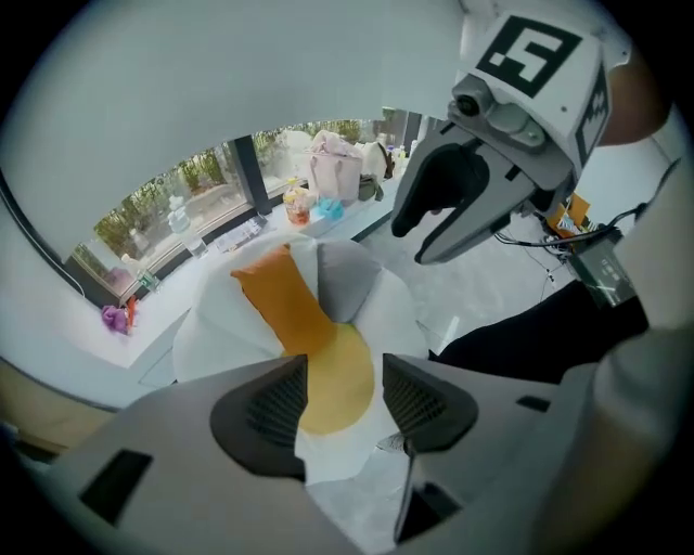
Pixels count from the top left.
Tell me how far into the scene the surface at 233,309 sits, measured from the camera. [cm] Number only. 44.8
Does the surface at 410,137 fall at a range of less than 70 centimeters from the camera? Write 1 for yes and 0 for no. 0
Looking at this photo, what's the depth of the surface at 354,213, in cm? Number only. 94.9
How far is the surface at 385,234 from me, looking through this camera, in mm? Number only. 1378
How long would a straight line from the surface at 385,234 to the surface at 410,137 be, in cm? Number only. 125.8
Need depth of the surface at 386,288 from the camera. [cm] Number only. 62.9
